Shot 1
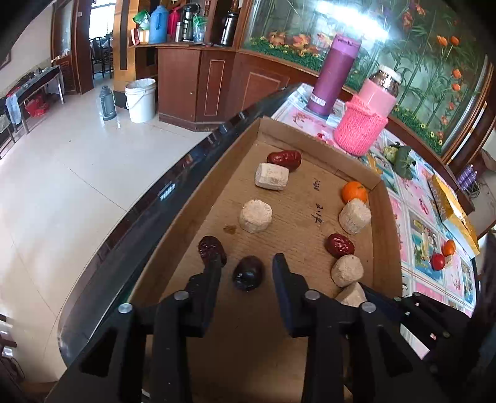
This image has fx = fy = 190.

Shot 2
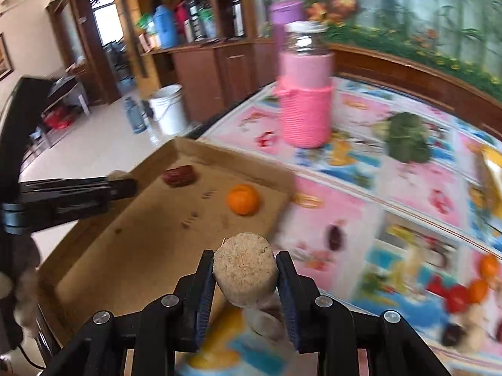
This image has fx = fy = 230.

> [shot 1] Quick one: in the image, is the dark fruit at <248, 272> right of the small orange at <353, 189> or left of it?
left
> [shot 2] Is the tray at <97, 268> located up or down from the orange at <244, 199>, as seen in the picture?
down
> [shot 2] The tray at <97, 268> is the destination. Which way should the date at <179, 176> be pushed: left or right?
left
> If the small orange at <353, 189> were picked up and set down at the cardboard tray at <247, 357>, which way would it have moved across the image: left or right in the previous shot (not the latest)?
left
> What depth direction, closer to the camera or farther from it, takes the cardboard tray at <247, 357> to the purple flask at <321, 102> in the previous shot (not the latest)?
farther
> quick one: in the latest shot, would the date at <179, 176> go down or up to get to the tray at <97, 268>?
down
